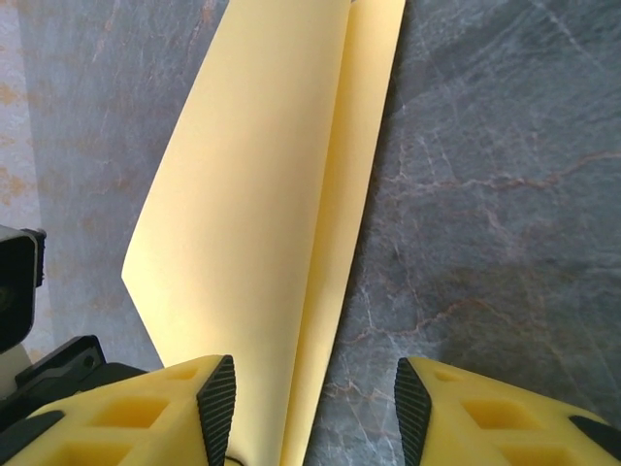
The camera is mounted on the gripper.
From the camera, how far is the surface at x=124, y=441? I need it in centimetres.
About 5.8 centimetres
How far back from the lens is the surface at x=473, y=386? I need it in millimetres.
About 73 millimetres
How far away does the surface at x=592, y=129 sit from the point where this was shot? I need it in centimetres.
About 6.9 centimetres
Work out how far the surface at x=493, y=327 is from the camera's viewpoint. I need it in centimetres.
About 8.5 centimetres
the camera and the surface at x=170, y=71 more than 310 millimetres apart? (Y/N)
N
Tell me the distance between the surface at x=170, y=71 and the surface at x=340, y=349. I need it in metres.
About 0.163 metres
